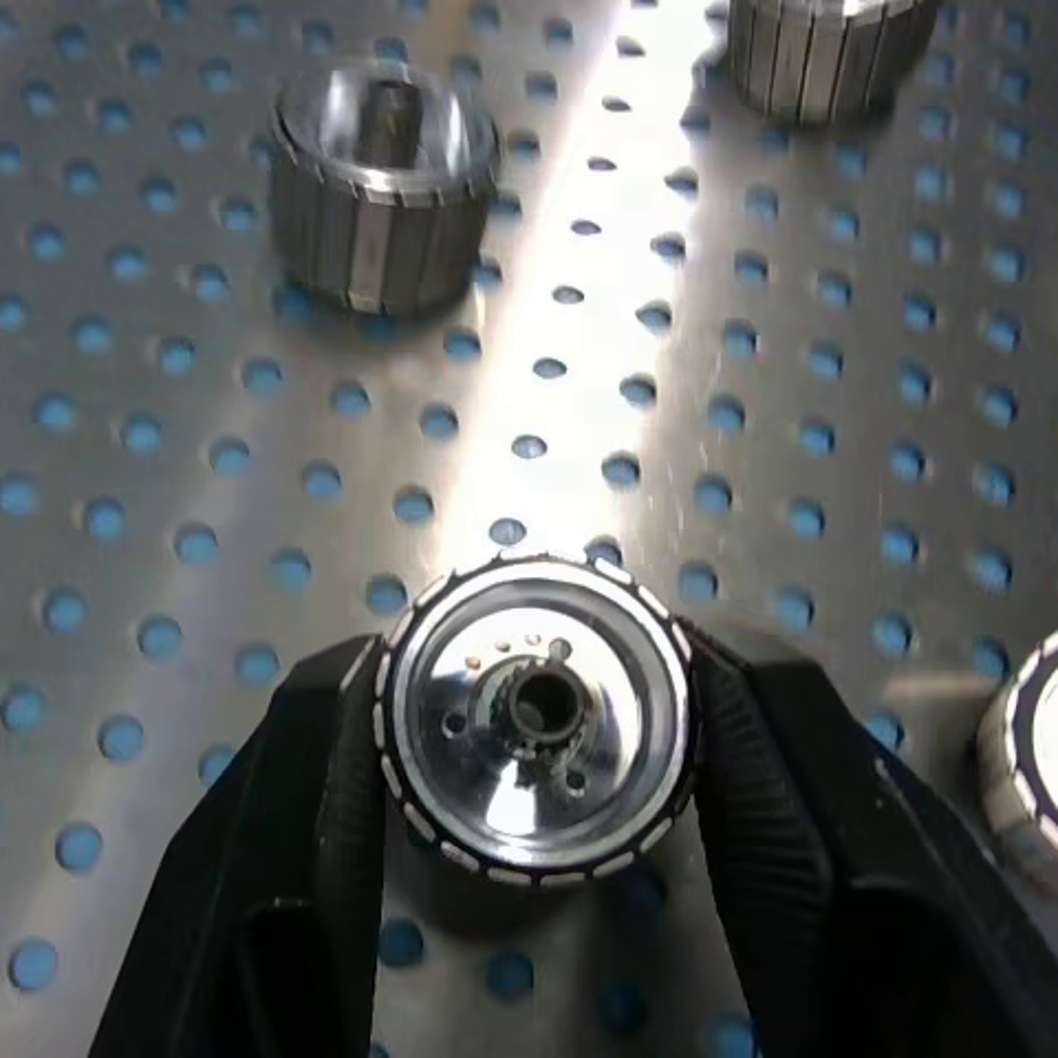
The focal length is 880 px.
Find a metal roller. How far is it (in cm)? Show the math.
Pixel: (386, 153)
Endpoints: (384, 62), (384, 314)
Apparent size = 314 - 62 = 252 px
Actual size ≈ 4.2 cm
Distance from the camera = focal length · actual size / apparent size = 880 · 4.2 / 252 = 14.7 cm
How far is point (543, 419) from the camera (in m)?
0.140
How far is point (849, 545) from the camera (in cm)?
13.3
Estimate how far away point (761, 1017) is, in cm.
7.5
